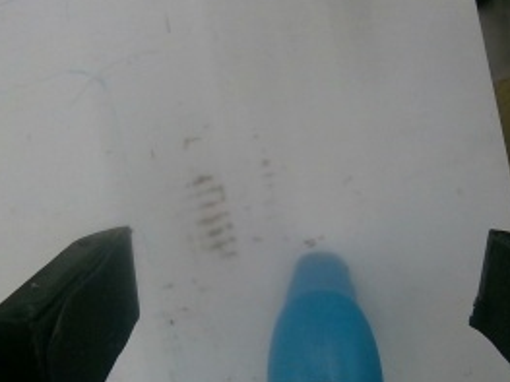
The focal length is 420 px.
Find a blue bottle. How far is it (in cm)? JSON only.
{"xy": [324, 379], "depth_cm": 17.8}
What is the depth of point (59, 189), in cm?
36.5
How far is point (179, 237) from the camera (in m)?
0.355
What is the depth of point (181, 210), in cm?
35.4
